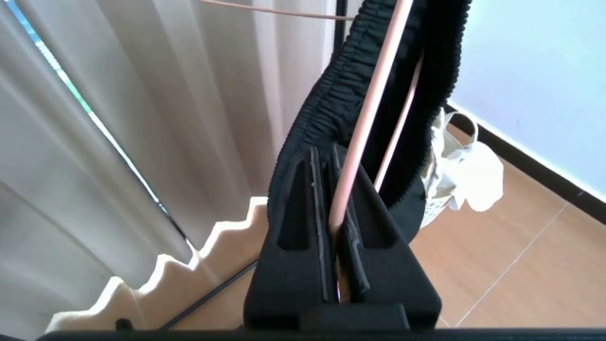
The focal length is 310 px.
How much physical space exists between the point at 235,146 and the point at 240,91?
18.7 cm

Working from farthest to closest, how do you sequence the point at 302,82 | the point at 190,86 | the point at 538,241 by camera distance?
the point at 538,241
the point at 302,82
the point at 190,86

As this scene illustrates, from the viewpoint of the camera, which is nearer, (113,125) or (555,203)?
(113,125)

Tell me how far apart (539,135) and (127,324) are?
1.80 m

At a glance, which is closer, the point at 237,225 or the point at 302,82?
the point at 302,82

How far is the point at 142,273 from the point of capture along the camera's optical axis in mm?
1067

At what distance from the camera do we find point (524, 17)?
114.2 cm

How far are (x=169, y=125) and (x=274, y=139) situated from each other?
349 mm

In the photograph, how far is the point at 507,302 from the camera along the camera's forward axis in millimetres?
1065

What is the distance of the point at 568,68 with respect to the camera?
1.12 metres

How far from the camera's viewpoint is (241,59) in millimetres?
731

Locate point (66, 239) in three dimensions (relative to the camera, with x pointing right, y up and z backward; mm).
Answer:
(-612, -177, -799)

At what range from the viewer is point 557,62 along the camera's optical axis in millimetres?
1141

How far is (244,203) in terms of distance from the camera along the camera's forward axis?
115.0 centimetres

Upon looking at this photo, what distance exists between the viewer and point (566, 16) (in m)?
1.04

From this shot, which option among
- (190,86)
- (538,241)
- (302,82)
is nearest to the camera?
(190,86)

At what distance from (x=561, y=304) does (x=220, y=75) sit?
1.34 meters

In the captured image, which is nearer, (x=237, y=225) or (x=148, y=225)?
(x=148, y=225)

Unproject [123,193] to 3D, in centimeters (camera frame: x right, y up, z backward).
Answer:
(-46.4, -5.8, -80.4)

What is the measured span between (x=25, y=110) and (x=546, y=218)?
1705mm

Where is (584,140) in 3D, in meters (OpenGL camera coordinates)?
(1.116, 0.122, -1.191)

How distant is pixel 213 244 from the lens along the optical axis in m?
1.22

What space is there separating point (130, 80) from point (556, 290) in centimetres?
147.5
